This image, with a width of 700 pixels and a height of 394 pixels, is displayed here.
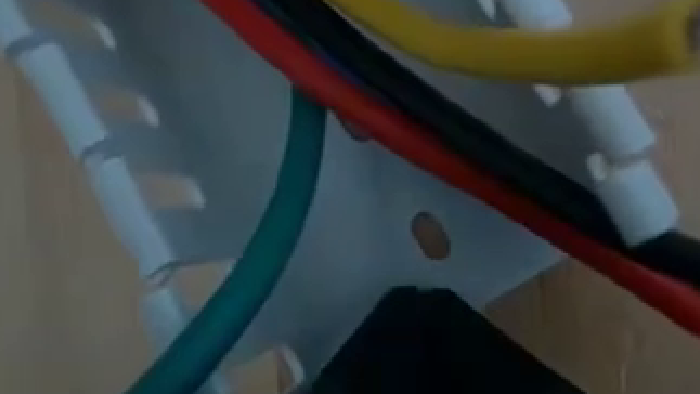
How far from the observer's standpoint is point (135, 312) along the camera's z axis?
0.116 m

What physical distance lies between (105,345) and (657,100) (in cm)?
9.5

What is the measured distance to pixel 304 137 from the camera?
101mm

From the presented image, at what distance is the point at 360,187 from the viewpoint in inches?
4.22

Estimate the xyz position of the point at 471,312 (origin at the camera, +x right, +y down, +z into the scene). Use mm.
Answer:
(16, 15, 94)

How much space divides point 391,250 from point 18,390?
2.72 inches

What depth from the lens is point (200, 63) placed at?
0.356 feet

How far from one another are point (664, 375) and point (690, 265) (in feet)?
0.102

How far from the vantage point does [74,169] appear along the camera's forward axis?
0.394 ft

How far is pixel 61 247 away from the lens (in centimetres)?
11.9

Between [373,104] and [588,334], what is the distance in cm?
4.6

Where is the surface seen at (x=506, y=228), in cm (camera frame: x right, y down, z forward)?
(2.3, 0.5, 10.3)

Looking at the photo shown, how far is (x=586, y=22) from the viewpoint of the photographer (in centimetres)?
10.5

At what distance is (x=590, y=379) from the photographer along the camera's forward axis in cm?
10.2
